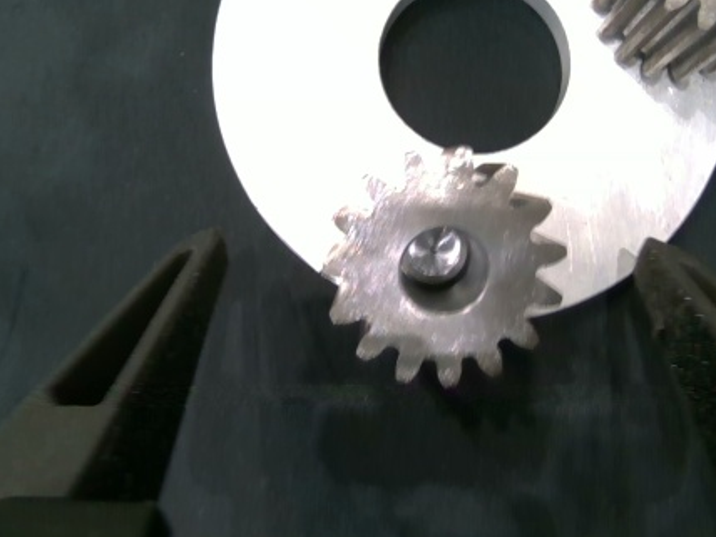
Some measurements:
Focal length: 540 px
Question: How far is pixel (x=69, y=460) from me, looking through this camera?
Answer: Roughly 0.069 m

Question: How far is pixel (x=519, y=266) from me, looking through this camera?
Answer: Roughly 0.101 m

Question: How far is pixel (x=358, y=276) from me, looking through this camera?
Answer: Roughly 0.101 m

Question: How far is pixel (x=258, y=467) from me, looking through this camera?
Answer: Roughly 0.143 m

